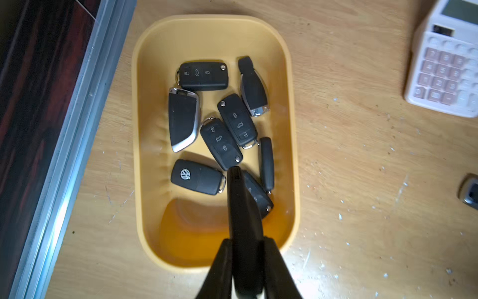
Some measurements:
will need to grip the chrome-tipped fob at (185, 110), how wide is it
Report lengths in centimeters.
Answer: 3.9
